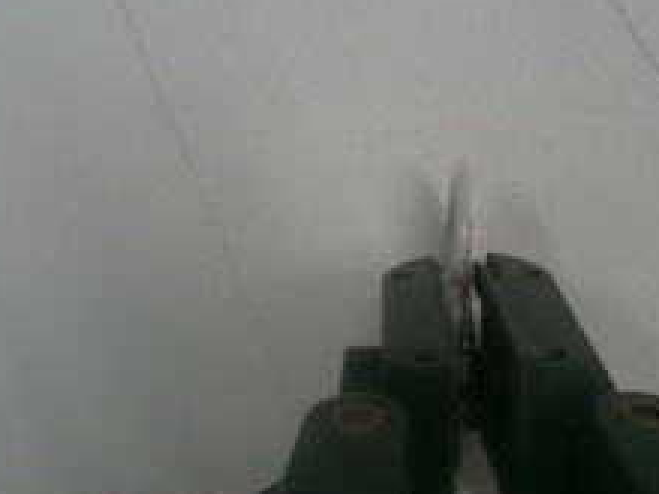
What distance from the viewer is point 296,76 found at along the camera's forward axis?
13.8cm

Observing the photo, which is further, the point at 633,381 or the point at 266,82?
the point at 266,82

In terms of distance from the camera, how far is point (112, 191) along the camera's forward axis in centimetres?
13.8

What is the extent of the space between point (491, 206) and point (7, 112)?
10.4cm

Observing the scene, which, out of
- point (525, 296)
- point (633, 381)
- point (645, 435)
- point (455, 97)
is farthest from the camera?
point (455, 97)

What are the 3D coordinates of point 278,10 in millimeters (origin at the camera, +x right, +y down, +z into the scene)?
(-10, -50, 143)

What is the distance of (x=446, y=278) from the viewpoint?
0.313 ft

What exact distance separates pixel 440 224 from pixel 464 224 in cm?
2.6

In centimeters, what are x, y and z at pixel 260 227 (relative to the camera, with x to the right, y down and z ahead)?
(-1.3, -0.4, 13.0)

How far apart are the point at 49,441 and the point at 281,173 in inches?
2.61

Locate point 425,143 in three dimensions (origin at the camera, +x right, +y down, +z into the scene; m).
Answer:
(0.019, -0.020, 0.128)

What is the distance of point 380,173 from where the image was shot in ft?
0.42

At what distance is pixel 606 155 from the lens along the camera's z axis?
121 mm

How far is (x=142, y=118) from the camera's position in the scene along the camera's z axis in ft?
0.46

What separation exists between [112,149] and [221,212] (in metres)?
0.03

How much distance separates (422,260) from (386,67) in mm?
46

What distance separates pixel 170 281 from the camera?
130 millimetres

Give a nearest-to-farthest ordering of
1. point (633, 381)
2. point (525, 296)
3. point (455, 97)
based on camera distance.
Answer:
point (525, 296) → point (633, 381) → point (455, 97)

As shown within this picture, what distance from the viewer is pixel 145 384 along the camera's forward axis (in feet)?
0.41

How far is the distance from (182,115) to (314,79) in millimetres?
28

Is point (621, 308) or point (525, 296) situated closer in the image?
point (525, 296)

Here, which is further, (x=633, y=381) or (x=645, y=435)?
(x=633, y=381)

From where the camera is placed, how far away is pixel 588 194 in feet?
0.39
